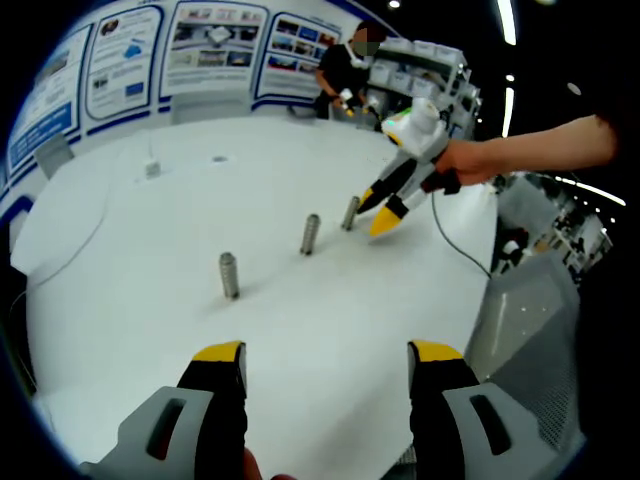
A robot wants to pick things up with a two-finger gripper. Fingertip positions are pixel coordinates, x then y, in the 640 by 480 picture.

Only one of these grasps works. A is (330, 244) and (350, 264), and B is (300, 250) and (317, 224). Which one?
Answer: B

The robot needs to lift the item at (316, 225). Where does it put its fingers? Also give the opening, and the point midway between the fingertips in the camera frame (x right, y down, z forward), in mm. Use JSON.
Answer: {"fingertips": [[285, 237], [332, 236]], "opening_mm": 59, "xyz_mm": [-17, -10, 259]}

